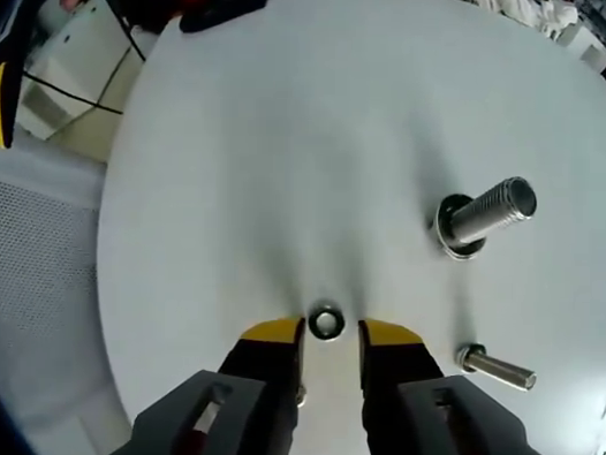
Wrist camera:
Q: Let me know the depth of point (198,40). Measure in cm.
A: 19.5 cm
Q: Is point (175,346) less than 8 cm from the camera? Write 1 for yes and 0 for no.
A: 0
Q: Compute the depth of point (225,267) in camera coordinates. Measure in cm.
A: 13.8 cm
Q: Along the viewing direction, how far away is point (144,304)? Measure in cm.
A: 13.7 cm
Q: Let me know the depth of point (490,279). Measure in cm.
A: 12.1 cm
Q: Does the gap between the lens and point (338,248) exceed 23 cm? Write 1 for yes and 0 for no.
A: 0
